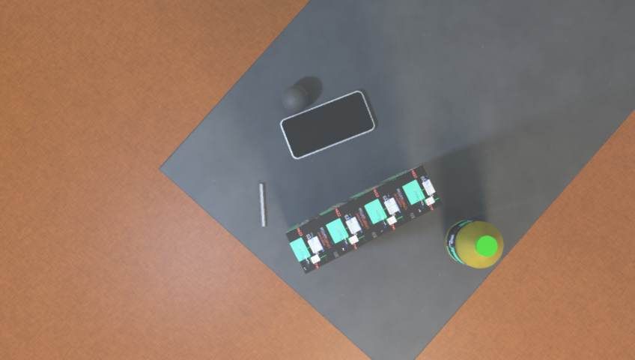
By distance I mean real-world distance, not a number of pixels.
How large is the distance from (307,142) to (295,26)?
0.19 m

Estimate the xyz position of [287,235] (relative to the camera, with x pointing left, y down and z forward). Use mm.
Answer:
(38, 72, 1159)

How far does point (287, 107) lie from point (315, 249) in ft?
1.08

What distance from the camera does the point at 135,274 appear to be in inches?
92.93

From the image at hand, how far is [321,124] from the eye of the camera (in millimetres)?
1438

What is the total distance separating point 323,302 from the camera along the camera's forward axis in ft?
4.72

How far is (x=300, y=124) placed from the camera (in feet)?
4.71

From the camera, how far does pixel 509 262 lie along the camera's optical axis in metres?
2.38

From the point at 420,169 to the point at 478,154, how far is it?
12.28 inches

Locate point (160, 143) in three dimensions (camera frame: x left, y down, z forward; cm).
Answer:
(41.7, -9.6, 237.2)

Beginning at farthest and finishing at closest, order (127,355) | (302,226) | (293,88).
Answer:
1. (127,355)
2. (293,88)
3. (302,226)

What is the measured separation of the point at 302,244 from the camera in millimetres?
1159

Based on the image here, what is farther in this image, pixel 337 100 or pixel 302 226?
pixel 337 100

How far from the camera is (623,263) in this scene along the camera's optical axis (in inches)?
93.66

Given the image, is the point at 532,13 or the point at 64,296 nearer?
the point at 532,13

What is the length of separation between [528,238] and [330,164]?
3.587ft

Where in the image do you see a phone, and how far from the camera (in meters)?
[327,124], 1.438 meters

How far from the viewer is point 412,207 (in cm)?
116.3
